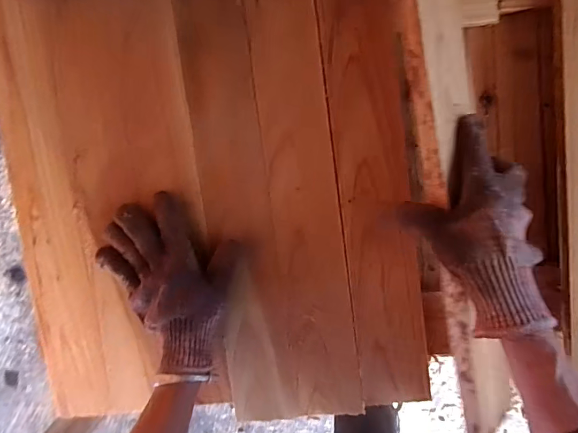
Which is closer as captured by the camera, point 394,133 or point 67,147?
point 394,133

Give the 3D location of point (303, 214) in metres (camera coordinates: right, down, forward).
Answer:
(0.016, -0.004, 0.421)

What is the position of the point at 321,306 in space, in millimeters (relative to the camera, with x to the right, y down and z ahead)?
(35, 94, 440)

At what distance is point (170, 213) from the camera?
1.375ft

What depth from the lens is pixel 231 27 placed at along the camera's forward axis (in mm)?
393

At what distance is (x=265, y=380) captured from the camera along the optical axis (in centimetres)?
46.6

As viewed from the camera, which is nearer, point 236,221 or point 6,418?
point 236,221

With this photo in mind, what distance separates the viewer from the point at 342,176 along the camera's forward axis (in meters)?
0.41

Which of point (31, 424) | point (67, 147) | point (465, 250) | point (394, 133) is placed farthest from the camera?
point (31, 424)

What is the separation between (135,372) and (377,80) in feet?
1.39

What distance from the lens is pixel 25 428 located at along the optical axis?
1017 millimetres

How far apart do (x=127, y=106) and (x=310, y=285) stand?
0.27 metres

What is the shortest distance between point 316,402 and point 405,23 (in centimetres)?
39.3

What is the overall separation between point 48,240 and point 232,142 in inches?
9.37

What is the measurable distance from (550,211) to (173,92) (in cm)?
41.6

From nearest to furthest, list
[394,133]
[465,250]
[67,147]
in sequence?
[465,250]
[394,133]
[67,147]

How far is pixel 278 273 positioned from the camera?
17.07 inches

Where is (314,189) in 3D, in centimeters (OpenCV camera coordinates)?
(2.7, -2.9, 41.6)

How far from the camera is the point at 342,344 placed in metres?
0.45

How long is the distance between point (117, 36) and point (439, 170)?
352mm

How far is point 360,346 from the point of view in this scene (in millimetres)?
442

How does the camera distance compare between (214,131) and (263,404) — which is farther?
(263,404)

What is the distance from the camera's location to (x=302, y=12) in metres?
0.38
